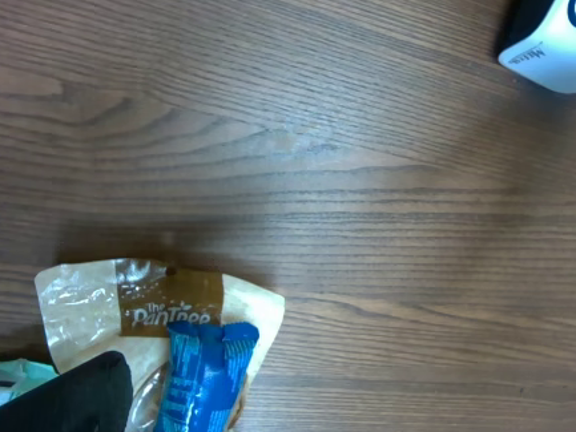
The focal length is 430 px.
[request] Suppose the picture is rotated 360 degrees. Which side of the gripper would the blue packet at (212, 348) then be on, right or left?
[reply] left
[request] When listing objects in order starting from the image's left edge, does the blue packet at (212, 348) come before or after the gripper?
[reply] before
